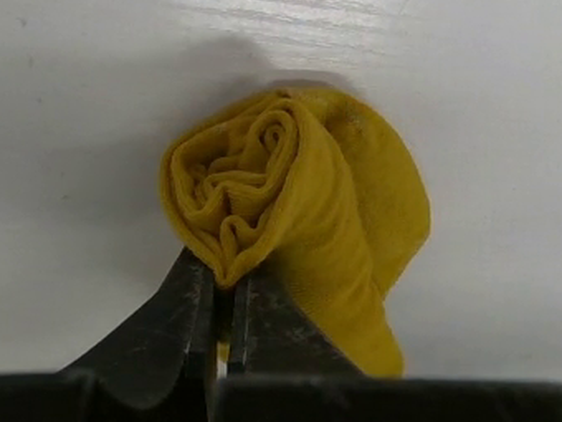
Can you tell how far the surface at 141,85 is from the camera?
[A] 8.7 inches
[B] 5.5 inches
[B] 5.5 inches
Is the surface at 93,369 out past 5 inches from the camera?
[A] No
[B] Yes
[A] No
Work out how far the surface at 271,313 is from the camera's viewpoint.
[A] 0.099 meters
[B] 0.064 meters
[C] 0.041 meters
[A] 0.099 meters
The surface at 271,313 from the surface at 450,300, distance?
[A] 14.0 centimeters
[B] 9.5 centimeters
[A] 14.0 centimeters
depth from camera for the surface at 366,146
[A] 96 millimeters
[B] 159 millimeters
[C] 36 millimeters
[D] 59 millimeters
[B] 159 millimeters
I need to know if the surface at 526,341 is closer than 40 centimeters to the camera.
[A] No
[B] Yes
[B] Yes
